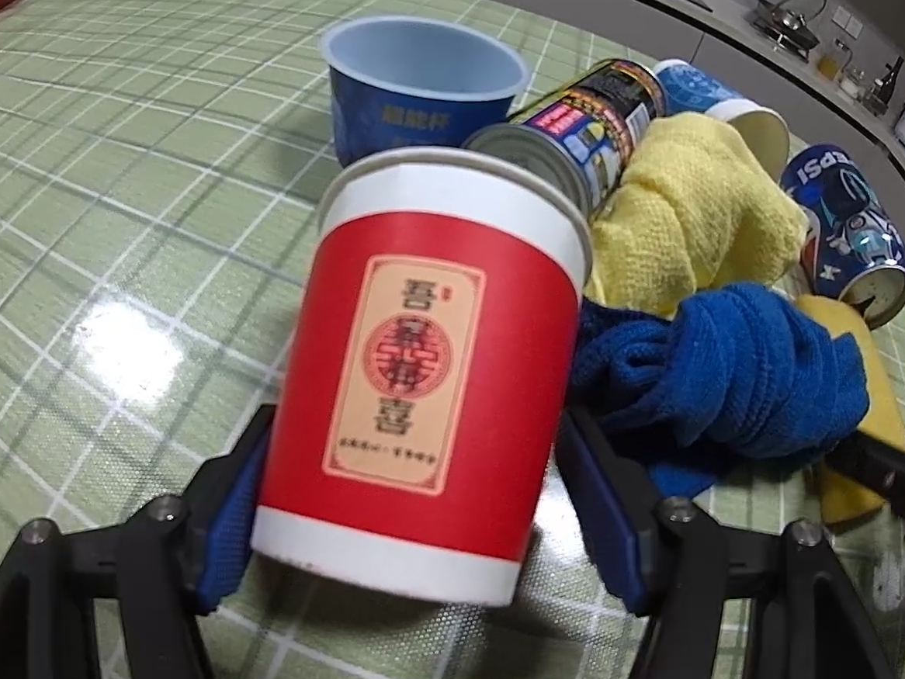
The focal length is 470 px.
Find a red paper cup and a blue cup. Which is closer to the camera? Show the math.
Red paper cup: pixel (438, 321), depth ≈ 8.0 cm
Blue cup: pixel (403, 101), depth ≈ 15.3 cm
Compare the depths: 8.0 < 15.3
Answer: red paper cup
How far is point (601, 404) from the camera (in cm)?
12.8
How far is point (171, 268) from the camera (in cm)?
14.9
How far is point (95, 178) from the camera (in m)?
0.172
